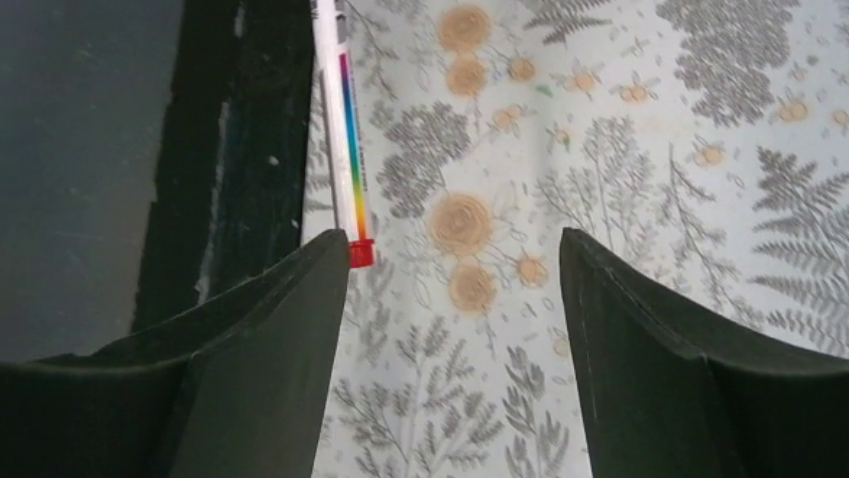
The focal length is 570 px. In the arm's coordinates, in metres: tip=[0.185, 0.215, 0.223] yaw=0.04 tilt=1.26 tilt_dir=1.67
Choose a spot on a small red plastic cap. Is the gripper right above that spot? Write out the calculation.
Small red plastic cap: at (360, 249)
Going straight down, the gripper lands at: (522, 331)
Error right in the picture ≈ -0.028 m
Error up in the picture ≈ 0.001 m
Picture right, in the arm's axes = (cos(yaw), sin(yaw)) = (cos(0.04), sin(0.04)) = (0.999, 0.040)
Picture up, in the arm's axes = (-sin(yaw), cos(yaw)) = (-0.040, 0.999)
Move = error right · picture right + error up · picture up = -0.028 · (0.999, 0.040) + 0.001 · (-0.040, 0.999) = (-0.028, 0.000) m
Goal = tip + move = (0.185, 0.215) + (-0.028, 0.000) = (0.157, 0.215) m
Distance to move = √((-0.028)² + 0.000²) = 0.028 m
Lined up (within 0.02 m)? 0.028 ≥ 0.02, so no
